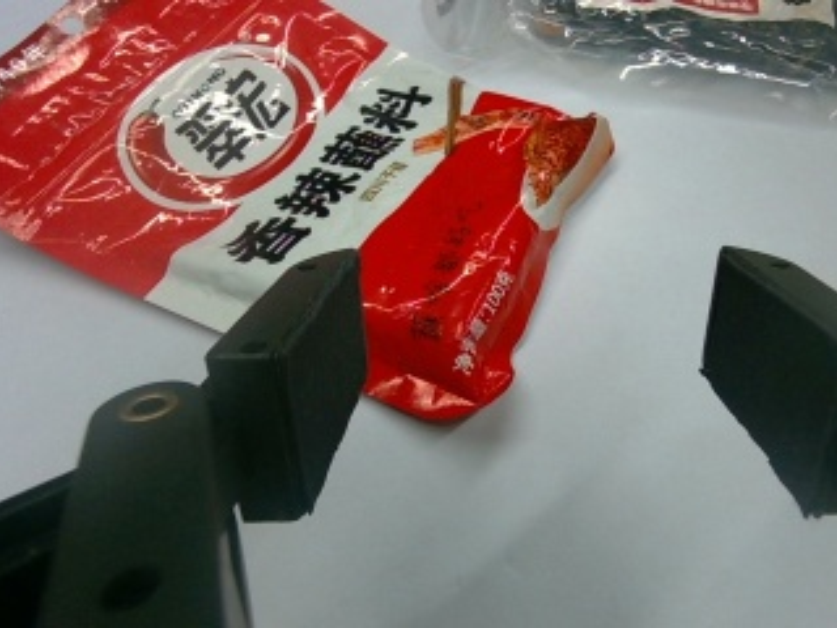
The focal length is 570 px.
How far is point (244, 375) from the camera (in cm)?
7.4
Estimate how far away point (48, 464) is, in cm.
15.3
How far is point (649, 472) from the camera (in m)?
0.162
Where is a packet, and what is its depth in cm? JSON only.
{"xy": [194, 139], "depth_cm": 21.6}
